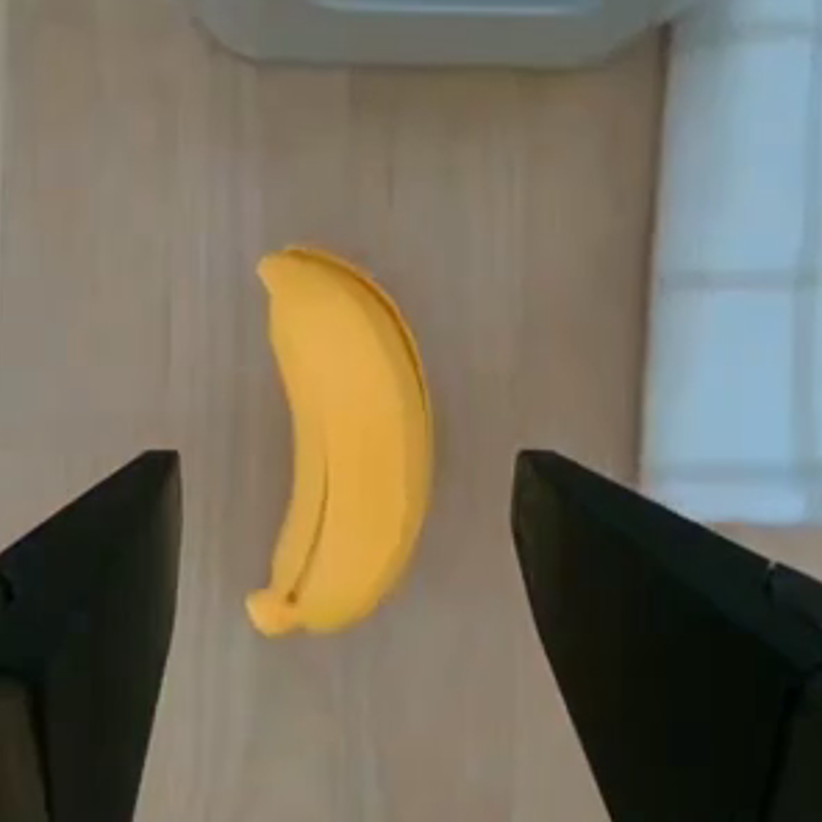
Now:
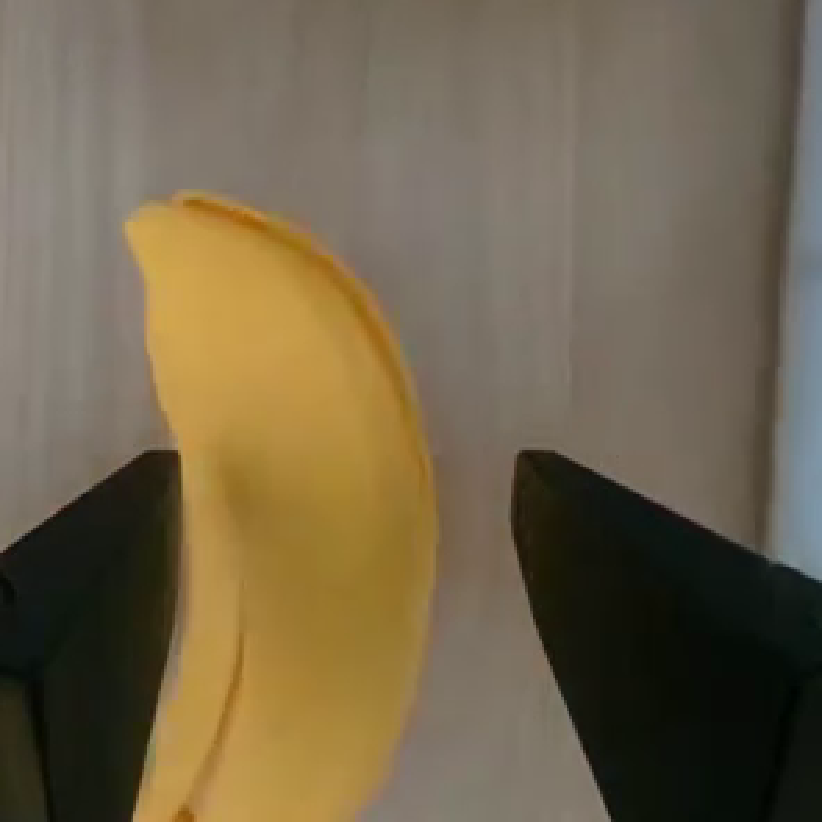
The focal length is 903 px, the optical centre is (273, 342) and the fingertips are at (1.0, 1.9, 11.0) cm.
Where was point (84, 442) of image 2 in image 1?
[228, 394]
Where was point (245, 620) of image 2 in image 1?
[327, 484]
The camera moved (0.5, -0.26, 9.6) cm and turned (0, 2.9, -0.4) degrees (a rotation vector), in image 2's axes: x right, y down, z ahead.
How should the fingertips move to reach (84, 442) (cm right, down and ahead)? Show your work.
In image 1: (228, 394)
Lens distortion: small
Corrected for the turn = (228, 394) rotated by (0, -2.9, 0.4) degrees = (182, 394)
Shift in x = 182 - 84 = 98 px
Pixels from centre = 182 - 273 = -91 px
Depth = (focal length · move right - pixels from centre · move ahead) / shift = (903 · 0.5 - (-91) · 9.6) / 98 = (451.5 - (-873.6)) / 98 = 1325.1 / 98 = 13.5 cm
Right of the camera = (x - centre x) · depth / focal length = (84 - 273) · 13.5 / 903 = -2.8 cm
Down from the camera = (y - centre y) · depth / focal length = (442 - 342) · 13.5 / 903 = 1.5 cm
Offset = (right, down, depth) - fingertips = (-2.8, 1.5, 13.5) - (1.0, 1.9, 11.0) = (-3.8, -0.4, 2.5) cm
Is that point where the fingertips would close? no
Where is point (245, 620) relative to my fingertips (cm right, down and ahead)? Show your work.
In image 1: (327, 484)
Lens distortion: small
Corrected for the turn = (327, 484) rotated by (0, -2.9, 0.4) degrees = (280, 484)
Shift in y = 484 - 620 = -136 px
Pixels from centre = 484 - 342 = 142 px
Depth = (focal length · move down - pixels from centre · move ahead) / shift = (903 · (-0.26) - 142 · 9.6) / (-136) = (-234.78 - 1363.2) / (-136) = -1597.98 / (-136) = 11.7 cm
Right of the camera = (x - centre x) · depth / focal length = (245 - 273) · 11.7 / 903 = -0.4 cm
Down from the camera = (y - centre y) · depth / focal length = (620 - 342) · 11.7 / 903 = 3.6 cm
Offset = (right, down, depth) - fingertips = (-0.4, 3.6, 11.7) - (1.0, 1.9, 11.0) = (-1.4, 1.7, 0.7) cm
Is that point where the fingertips would close? no
